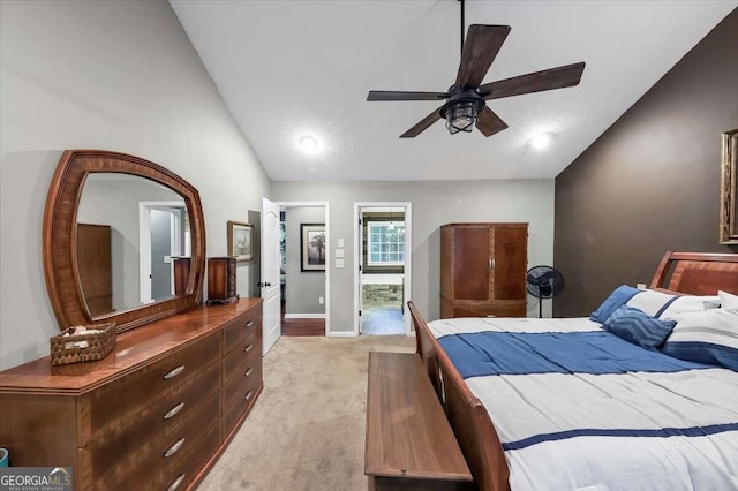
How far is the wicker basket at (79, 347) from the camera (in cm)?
127.2
